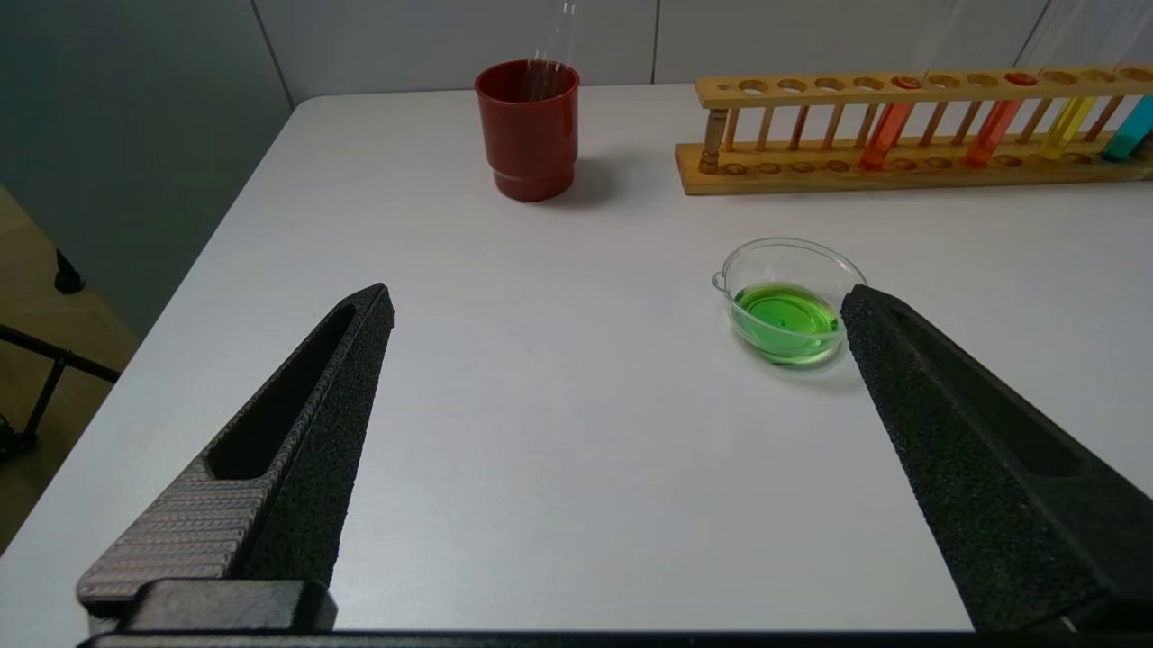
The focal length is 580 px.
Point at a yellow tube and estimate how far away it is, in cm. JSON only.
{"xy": [1063, 131], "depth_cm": 47.6}
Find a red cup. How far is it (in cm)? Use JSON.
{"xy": [530, 127], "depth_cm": 43.7}
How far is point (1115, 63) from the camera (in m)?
0.636
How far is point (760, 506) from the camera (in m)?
0.300
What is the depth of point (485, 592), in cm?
27.4
